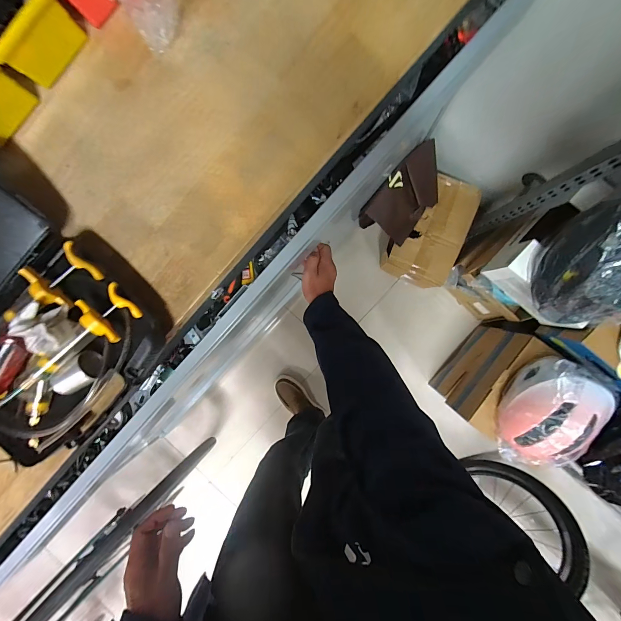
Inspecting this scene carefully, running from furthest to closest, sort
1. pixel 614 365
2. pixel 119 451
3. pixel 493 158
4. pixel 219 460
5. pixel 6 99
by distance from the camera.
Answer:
pixel 219 460
pixel 493 158
pixel 614 365
pixel 119 451
pixel 6 99

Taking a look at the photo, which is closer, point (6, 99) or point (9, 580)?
point (6, 99)

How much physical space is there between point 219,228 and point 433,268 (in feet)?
2.867

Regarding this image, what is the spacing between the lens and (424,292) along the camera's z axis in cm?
121.6

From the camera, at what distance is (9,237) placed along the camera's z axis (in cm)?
40.9

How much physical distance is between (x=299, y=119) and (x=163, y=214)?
8.61 inches

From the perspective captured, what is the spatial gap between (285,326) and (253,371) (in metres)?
0.233

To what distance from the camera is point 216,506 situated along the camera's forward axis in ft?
4.041

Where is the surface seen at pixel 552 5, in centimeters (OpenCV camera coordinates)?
(49.8, -62.8, 63.9)

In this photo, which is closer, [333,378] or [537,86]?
[333,378]

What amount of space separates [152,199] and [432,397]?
1144mm

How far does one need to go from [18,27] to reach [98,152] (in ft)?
0.430

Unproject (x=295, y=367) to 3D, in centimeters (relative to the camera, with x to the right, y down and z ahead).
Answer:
(-6.2, 24.1, 130.4)

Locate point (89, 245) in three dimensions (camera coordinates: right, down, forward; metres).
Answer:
(-0.296, -0.088, 0.415)

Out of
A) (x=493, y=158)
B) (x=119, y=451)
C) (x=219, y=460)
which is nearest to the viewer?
(x=119, y=451)

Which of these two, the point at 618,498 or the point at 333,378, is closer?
the point at 333,378

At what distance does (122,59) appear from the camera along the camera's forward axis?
409 mm

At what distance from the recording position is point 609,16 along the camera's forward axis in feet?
1.851

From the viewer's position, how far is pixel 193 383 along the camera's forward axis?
3.521ft

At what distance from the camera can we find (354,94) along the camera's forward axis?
393mm

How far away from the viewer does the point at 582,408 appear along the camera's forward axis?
71.5cm

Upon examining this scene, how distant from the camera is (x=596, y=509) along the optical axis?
1.224 metres

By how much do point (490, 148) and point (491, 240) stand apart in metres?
0.274
